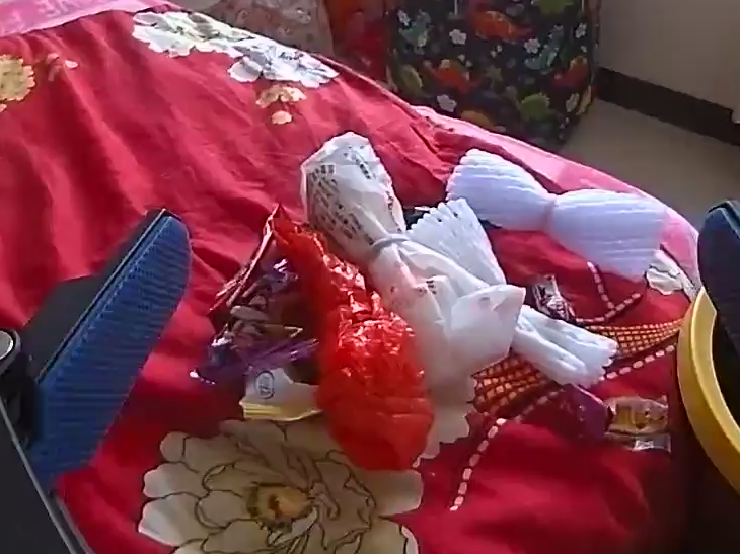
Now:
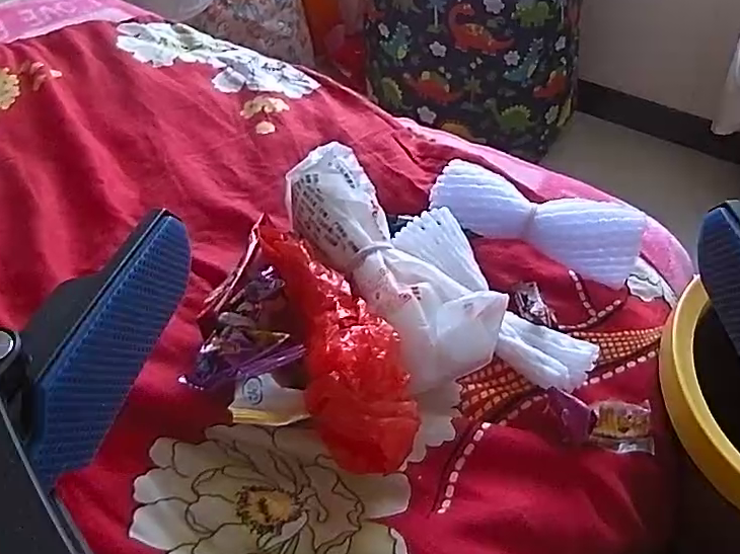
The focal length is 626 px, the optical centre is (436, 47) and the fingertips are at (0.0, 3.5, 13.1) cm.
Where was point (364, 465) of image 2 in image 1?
[376, 461]
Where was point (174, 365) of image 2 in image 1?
[186, 358]
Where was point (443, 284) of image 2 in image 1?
[459, 277]
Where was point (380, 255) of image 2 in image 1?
[396, 248]
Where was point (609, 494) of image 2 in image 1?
[623, 492]
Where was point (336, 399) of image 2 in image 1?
[348, 395]
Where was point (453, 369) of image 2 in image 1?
[469, 363]
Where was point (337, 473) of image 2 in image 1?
[349, 469]
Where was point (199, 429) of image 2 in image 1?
[211, 423]
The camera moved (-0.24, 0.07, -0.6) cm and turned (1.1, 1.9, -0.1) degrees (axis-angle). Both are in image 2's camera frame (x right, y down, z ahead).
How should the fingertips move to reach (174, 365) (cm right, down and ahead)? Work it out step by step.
Match in image 1: (186, 358)
Lens distortion: too large to triangulate
Estimated depth ≈ 27.6 cm
Right of the camera ≈ -13.7 cm
Down from the camera ≈ 16.6 cm
From the fingertips = (right, down, depth) − fingertips = (-13.7, 16.6, 27.6) − (0.0, 3.5, 13.1) = (-13.7, 13.1, 14.5) cm
Would closing now pinch that exact spot? no
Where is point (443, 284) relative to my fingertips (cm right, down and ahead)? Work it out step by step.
Match in image 1: (459, 277)
Lens distortion: small
Without the rotation = (459, 277) rotated by (-1.1, -1.9, 0.1) degrees = (438, 291)
Shift in y = 291 − 284 = 7 px, too small to triangulate
Estimated depth ≈ 31.3 cm
Right of the camera ≈ 0.4 cm
Down from the camera ≈ 12.5 cm
From the fingertips = (right, down, depth) − fingertips = (0.4, 12.5, 31.3) − (0.0, 3.5, 13.1) = (0.4, 9.0, 18.2) cm
Would closing now pinch that exact spot? no
